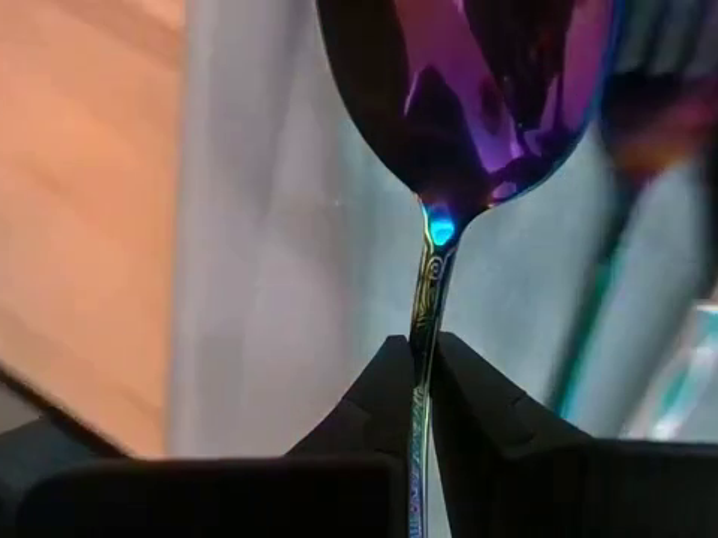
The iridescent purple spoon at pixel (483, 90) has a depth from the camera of 0.08 m.
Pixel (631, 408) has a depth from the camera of 0.13 m.
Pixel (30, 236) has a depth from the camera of 0.22 m.
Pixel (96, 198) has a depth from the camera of 0.19 m.
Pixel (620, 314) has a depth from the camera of 0.12 m.
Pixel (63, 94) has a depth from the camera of 0.18 m.
